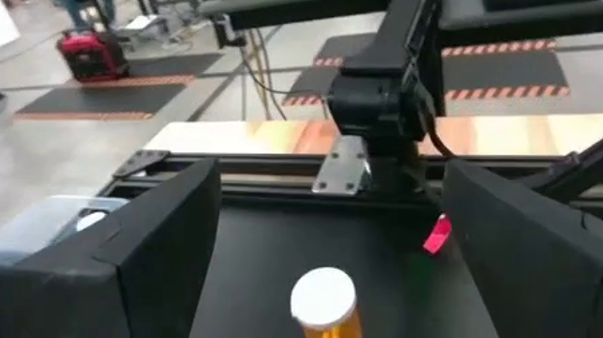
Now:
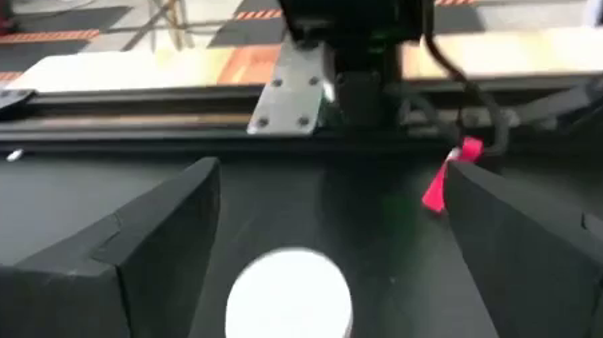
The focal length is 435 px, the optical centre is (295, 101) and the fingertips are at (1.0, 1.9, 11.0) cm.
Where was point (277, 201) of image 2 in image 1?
[328, 240]
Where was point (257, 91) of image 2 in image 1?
[320, 160]
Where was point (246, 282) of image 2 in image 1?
[295, 292]
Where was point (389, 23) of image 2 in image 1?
[400, 133]
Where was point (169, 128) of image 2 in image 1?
[259, 185]
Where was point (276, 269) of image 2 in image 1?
[311, 280]
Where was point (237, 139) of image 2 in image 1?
[305, 195]
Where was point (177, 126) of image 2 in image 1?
[265, 183]
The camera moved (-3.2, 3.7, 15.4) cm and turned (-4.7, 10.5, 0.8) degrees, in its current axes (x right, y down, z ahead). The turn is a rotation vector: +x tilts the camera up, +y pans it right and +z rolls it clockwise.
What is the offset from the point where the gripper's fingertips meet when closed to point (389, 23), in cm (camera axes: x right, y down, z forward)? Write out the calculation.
In image 1: (400, 133)
Lens distortion: small
With the camera's turn undone = (400, 133) rotated by (4.7, -10.5, -0.8) degrees = (318, 96)
Disparity in y = 96 − 23 = 73 px
Pixels from centre = 96 − 101 = -5 px
Depth = (focal length × move down − pixels from centre × move ahead) ÷ disparity = (435 × 3.7 − (-5) × 15.4) ÷ 73 = (1609.5 − (-77)) ÷ 73 = 1686.5 ÷ 73 = 23.1 cm
Right of the camera = (x − centre x) × depth ÷ focal length = (389 − 295) × 23.1 ÷ 435 = 5.0 cm
Down from the camera = (y − centre y) × depth ÷ focal length = (23 − 101) × 23.1 ÷ 435 = -4.1 cm
Offset = (right, down, depth) − fingertips = (5.0, -4.1, 23.1) − (1.0, 1.9, 11.0) = (4.0, -6.0, 12.1) cm
If I closed now, would that point be between the fingertips? no
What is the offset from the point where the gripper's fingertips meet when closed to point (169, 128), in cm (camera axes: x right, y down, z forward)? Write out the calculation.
In image 1: (259, 185)
Lens distortion: small
With the camera's turn undone = (259, 185) rotated by (4.7, -10.5, -0.8) degrees = (178, 152)
Disparity in y = 152 − 128 = 24 px
Pixels from centre = 152 − 101 = 51 px
Depth = (focal length × move down − pixels from centre × move ahead) ÷ disparity = (435 × 3.7 − 51 × 15.4) ÷ 24 = (1609.5 − 785.4) ÷ 24 = 824.1 ÷ 24 = 34.3 cm
Right of the camera = (x − centre x) × depth ÷ focal length = (169 − 295) × 34.3 ÷ 435 = -9.9 cm
Down from the camera = (y − centre y) × depth ÷ focal length = (128 − 101) × 34.3 ÷ 435 = 2.1 cm
Offset = (right, down, depth) − fingertips = (-9.9, 2.1, 34.3) − (1.0, 1.9, 11.0) = (-10.9, 0.2, 23.3) cm
If I closed now, would that point be between the fingertips? no
